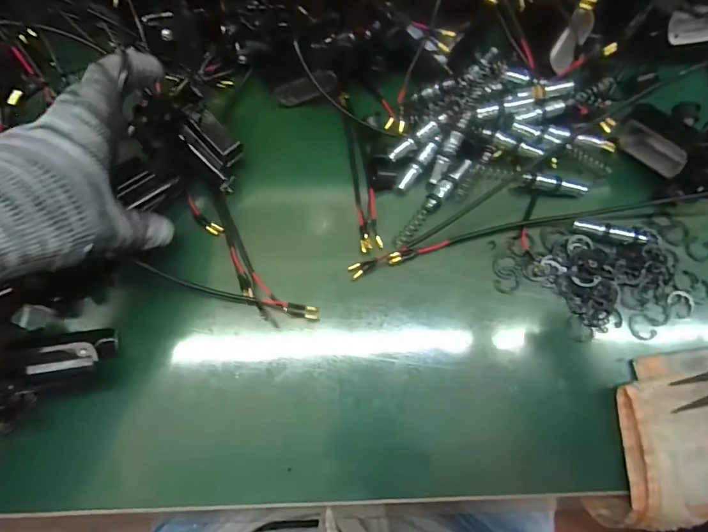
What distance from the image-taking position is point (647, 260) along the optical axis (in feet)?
1.038

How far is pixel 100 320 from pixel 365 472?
0.353 m

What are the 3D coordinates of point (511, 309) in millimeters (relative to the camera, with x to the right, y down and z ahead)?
(113, 31, 316)

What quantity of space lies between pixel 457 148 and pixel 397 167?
4.6cm

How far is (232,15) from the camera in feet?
1.125

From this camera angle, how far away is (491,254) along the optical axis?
327 mm

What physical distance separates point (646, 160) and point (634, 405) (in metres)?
0.182

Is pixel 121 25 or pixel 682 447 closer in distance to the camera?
pixel 682 447

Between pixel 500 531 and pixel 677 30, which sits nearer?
pixel 677 30

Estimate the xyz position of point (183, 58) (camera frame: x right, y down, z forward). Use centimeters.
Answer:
(-13.6, -16.5, 35.1)

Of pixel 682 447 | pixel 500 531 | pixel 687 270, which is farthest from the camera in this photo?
pixel 500 531

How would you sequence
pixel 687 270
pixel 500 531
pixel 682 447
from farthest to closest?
pixel 500 531 → pixel 687 270 → pixel 682 447

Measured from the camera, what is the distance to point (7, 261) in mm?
204

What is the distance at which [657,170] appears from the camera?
12.96 inches

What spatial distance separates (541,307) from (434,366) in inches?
9.60

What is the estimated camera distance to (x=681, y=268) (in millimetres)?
320

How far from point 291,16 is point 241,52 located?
4.8cm

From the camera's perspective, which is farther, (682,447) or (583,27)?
(583,27)

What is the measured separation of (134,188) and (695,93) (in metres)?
0.439

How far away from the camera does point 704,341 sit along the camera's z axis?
305mm

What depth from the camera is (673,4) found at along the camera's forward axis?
0.316 m

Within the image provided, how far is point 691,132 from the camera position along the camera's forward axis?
1.088 ft

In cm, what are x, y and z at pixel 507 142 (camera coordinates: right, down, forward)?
(11.3, -9.1, 32.6)
